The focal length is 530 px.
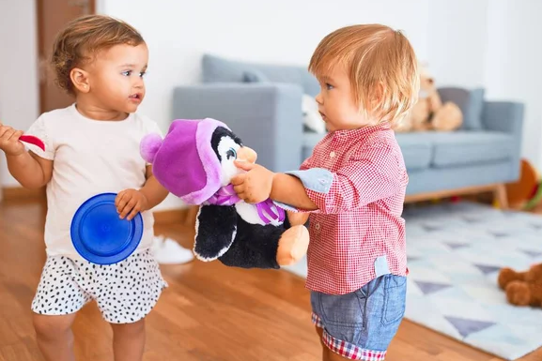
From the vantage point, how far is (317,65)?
891mm

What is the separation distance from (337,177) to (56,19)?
3104mm

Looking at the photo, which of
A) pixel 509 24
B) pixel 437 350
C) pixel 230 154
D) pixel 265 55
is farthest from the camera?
pixel 509 24

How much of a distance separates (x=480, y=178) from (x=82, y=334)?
2.66 metres

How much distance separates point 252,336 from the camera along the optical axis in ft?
4.78

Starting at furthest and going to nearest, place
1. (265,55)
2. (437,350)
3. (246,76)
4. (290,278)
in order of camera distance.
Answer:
1. (265,55)
2. (246,76)
3. (290,278)
4. (437,350)

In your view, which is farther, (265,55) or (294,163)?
(265,55)

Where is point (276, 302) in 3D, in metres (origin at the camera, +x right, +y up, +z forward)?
(0.02, -0.40, 1.70)

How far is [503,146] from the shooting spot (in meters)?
3.38

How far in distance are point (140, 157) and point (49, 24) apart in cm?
272

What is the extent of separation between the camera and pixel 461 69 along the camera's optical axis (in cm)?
417

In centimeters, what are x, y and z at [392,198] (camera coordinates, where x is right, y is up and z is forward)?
(21, -3, 91)

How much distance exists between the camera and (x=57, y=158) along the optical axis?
1008 mm

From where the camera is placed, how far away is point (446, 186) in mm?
3070

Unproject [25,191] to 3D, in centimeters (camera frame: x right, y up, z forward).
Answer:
(-156, -7, 335)

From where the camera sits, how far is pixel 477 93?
360cm

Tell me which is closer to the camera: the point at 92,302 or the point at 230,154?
the point at 230,154

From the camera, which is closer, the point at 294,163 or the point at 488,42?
the point at 294,163

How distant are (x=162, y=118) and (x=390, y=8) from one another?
2.00 metres

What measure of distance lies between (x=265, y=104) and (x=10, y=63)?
2.06 m

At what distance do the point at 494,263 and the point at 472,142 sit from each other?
1.12 meters

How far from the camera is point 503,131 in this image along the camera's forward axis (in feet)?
11.5

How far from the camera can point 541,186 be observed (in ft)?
11.7
